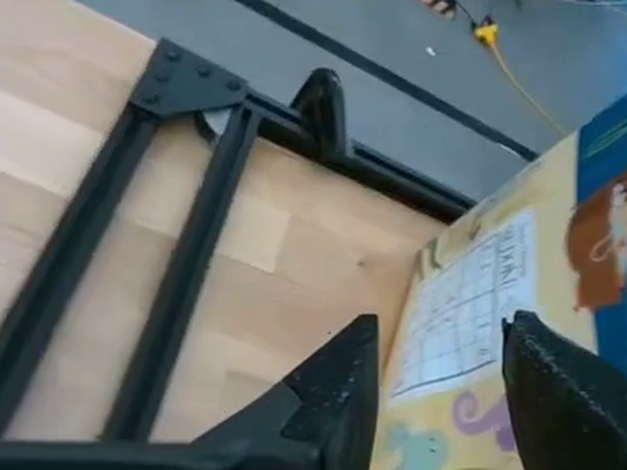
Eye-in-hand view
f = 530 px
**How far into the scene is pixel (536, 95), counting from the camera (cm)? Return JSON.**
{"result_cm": 223.3}

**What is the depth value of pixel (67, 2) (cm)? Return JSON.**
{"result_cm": 37.2}

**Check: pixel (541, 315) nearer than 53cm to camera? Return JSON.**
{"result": true}

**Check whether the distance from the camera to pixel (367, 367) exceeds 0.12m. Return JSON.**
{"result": false}

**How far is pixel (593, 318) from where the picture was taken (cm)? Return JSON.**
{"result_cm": 21.2}

